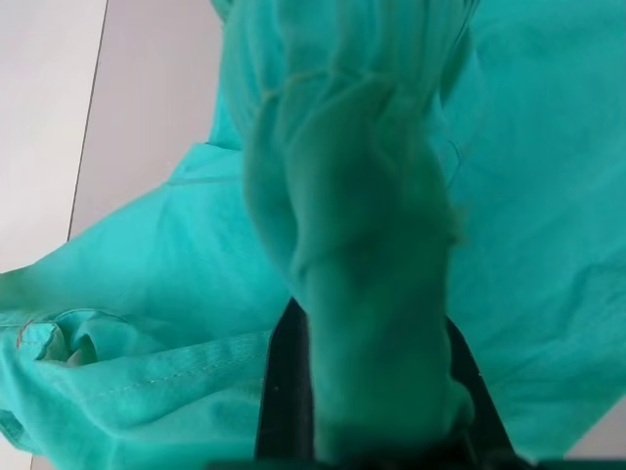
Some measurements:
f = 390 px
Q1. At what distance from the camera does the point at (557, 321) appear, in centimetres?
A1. 11.0 cm.

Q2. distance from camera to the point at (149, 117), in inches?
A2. 9.0 in.

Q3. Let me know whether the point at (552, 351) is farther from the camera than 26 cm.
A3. No.

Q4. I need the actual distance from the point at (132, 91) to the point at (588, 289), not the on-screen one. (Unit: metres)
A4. 0.256 m.

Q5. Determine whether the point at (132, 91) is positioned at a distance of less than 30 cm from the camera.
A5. Yes.

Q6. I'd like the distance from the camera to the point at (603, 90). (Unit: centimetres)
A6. 12.0 cm.

